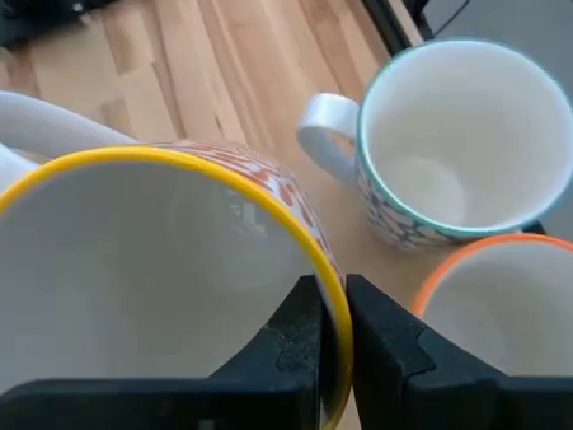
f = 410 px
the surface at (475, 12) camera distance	1414 mm.
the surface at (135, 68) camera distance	508 mm.
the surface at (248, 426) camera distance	36 mm.
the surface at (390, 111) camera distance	196 mm.
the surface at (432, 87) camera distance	193 mm.
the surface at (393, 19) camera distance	485 mm.
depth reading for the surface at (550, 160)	165 mm.
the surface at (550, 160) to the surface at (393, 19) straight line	382 mm.
